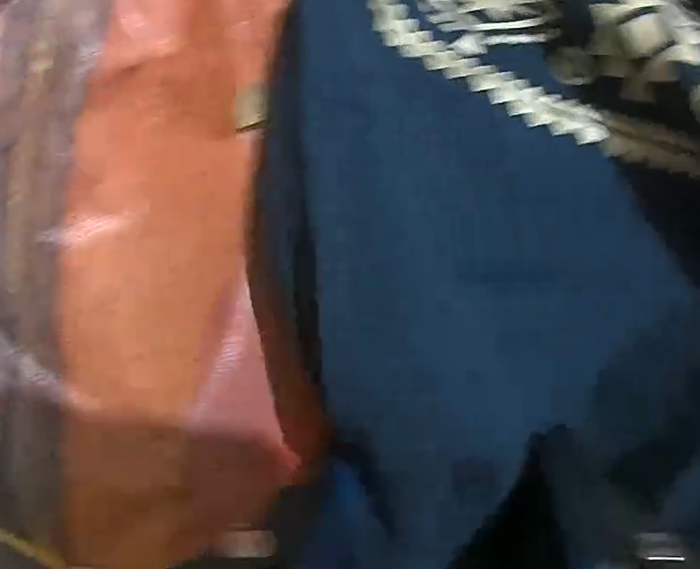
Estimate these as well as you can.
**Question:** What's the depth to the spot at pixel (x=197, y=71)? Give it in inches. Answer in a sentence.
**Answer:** Looking through the camera, the spot at pixel (x=197, y=71) is about 5in away.

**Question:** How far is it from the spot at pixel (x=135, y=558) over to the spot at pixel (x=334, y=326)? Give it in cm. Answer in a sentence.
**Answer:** Taking depth into account, the spot at pixel (x=135, y=558) and the spot at pixel (x=334, y=326) are 7cm apart.

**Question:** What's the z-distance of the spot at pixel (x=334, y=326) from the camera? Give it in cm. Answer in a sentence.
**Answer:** Along the camera's viewing axis, the spot at pixel (x=334, y=326) is 11cm out.

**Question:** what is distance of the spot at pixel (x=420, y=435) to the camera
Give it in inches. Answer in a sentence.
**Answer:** The spot at pixel (x=420, y=435) lies at roughly 4in from the camera.

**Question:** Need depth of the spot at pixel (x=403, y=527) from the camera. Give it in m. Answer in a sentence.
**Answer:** The spot at pixel (x=403, y=527) is at a depth of 0.10m.

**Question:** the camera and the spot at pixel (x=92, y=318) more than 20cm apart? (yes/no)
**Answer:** no

